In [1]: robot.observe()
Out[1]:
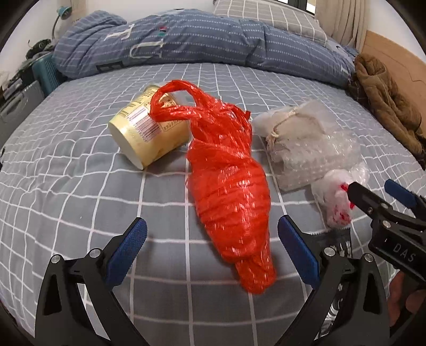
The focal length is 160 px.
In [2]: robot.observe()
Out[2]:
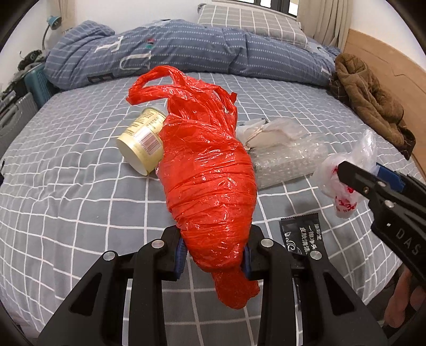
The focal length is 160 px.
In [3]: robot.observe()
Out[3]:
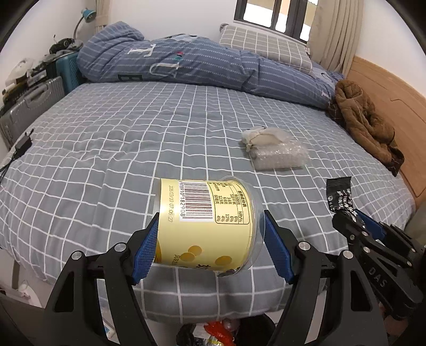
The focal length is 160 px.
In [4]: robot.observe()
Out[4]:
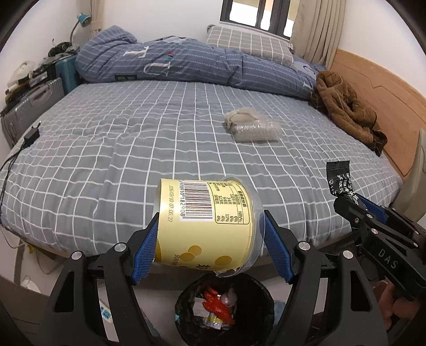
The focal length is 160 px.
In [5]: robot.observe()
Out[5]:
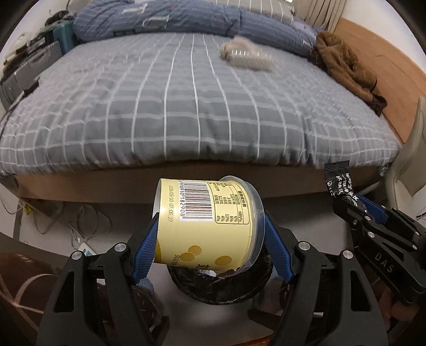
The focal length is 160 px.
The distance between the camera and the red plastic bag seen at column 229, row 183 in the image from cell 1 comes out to 11.7 centimetres.
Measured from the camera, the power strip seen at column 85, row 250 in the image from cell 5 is 48.3 centimetres away.
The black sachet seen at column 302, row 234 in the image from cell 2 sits 17.0 centimetres from the camera.
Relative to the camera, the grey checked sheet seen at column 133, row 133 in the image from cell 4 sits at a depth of 37.4 centimetres.
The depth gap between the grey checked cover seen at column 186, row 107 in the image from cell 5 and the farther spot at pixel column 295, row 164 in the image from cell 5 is 6.8 centimetres.
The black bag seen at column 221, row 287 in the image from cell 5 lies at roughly 38.4 centimetres from the camera.
